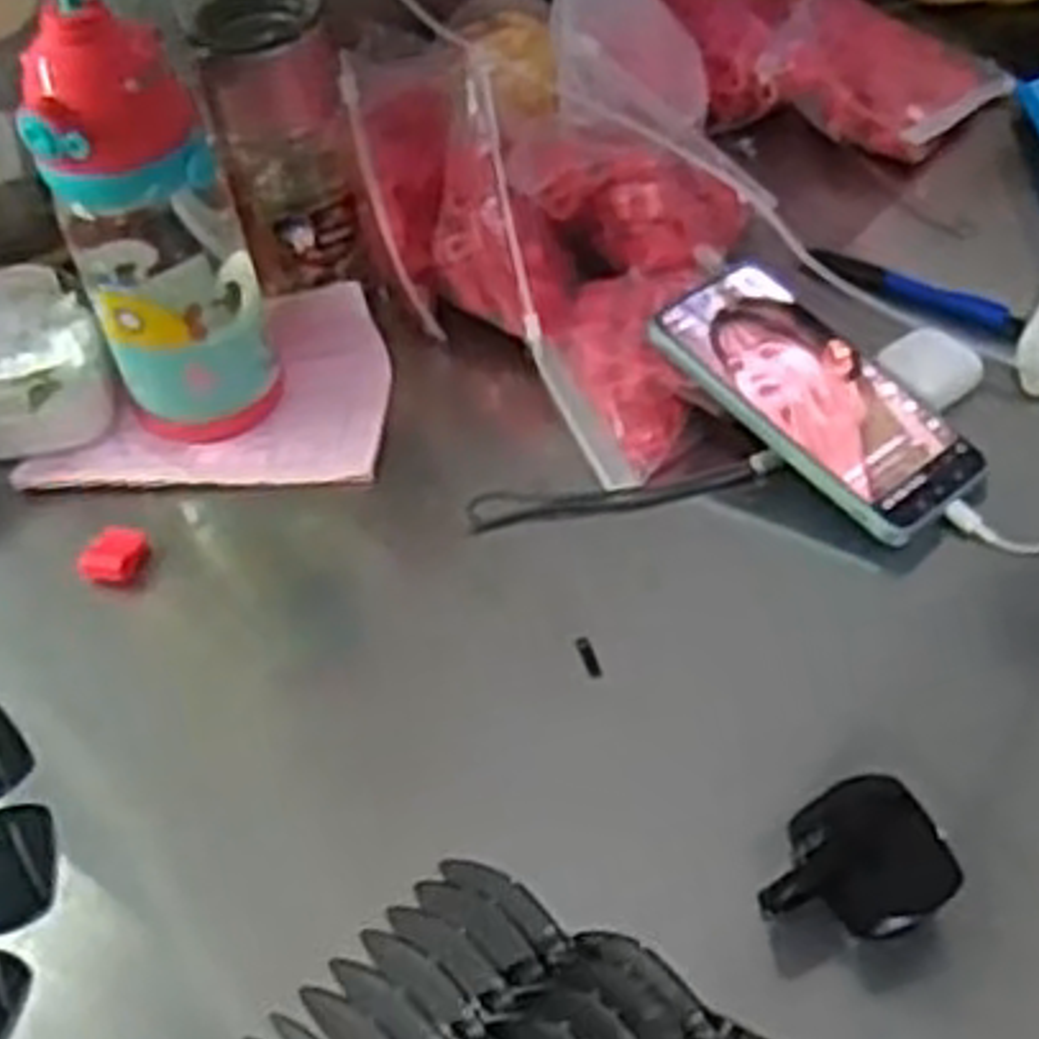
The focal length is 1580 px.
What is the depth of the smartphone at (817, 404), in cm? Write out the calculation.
Edges: (683, 294), (945, 513)
True size across the line of sight ≈ 15.8 cm
Size in pixels = √((945 - 683)² + (513 - 294)²) = 341 px
Distance from the camera = focal length × true size / size in pixels = 1580 × 15.8 / 341 = 73.2 cm
